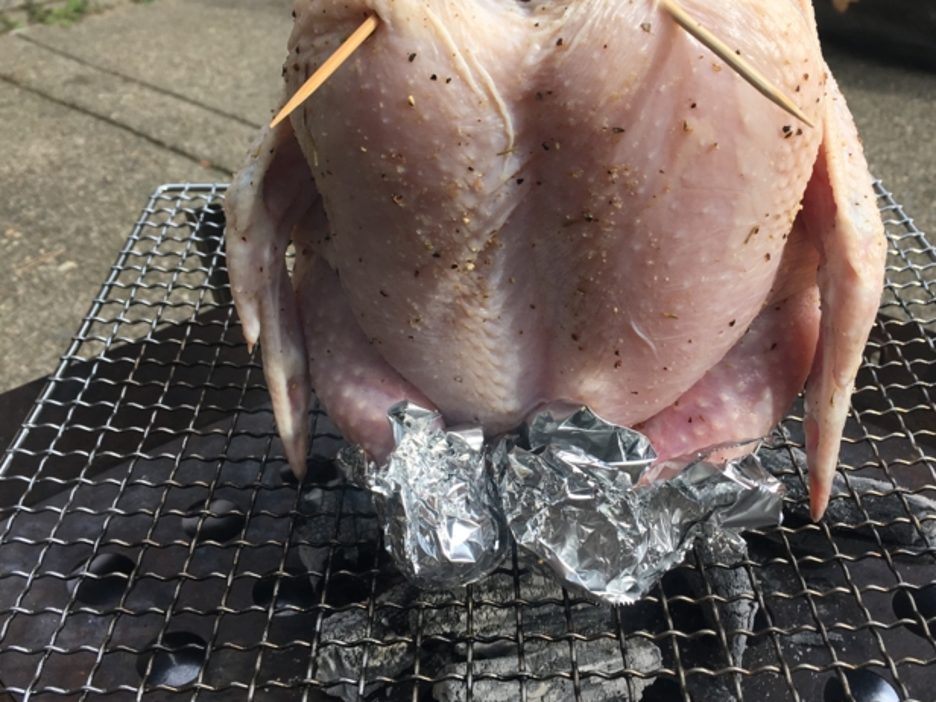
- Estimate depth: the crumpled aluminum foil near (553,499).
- 39.3 centimetres
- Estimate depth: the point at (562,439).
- 39.4 centimetres
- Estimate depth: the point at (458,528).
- 39.4 centimetres
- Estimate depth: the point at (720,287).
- 36.7 centimetres
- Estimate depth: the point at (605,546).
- 39.0 centimetres
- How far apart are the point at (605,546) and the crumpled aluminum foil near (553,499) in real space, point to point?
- 2.1 centimetres
